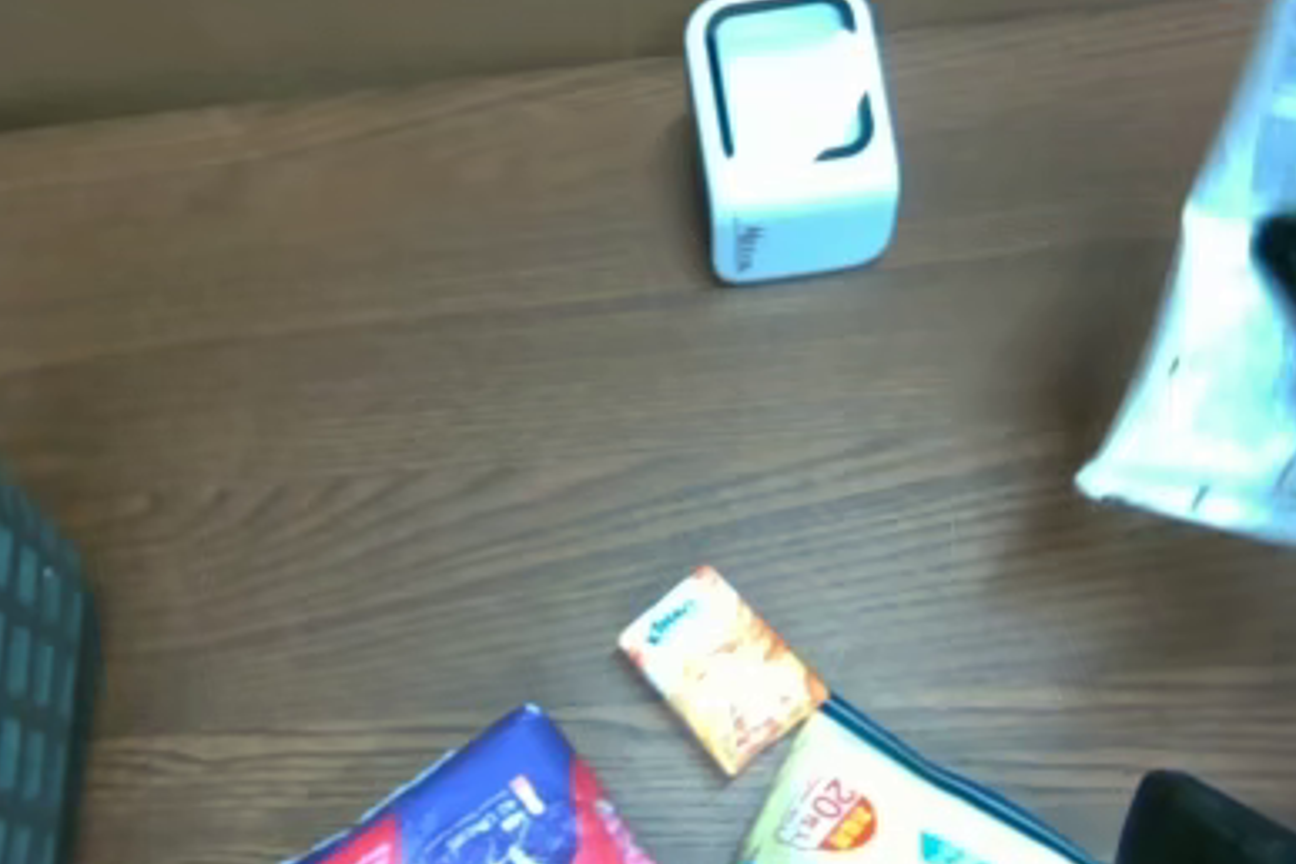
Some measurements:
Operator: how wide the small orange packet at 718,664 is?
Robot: 0.052 meters
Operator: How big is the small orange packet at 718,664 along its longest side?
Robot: 0.074 meters
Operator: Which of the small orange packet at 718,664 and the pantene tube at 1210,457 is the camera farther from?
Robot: The small orange packet
